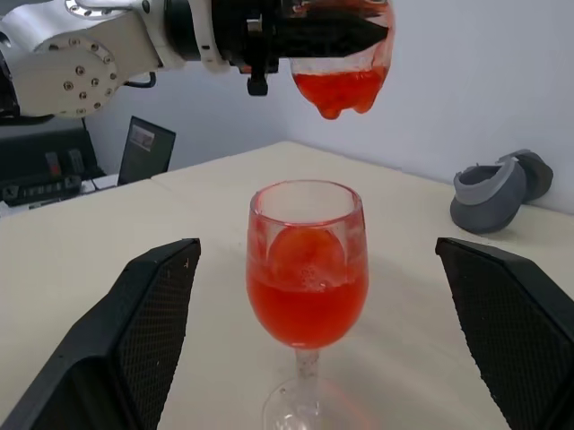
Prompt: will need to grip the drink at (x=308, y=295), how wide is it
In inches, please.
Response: Around 2.4 in.

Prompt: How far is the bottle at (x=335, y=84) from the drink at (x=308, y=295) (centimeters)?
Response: Around 15.1 cm.

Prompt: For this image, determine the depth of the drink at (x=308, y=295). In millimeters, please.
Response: Around 165 mm.

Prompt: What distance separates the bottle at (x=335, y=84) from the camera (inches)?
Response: Around 9.5 in.

